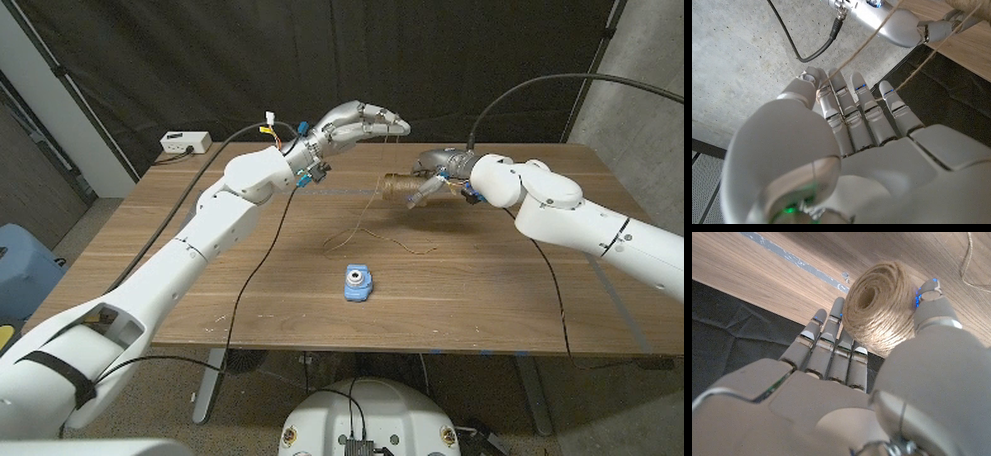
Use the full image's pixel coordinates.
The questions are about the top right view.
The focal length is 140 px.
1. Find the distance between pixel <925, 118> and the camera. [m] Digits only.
0.544
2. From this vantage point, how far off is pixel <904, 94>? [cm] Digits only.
69.2
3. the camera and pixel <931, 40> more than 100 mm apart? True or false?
True
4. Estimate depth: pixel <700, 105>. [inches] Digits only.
36.1
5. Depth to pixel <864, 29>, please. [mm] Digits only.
777
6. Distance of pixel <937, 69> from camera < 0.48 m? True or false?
False
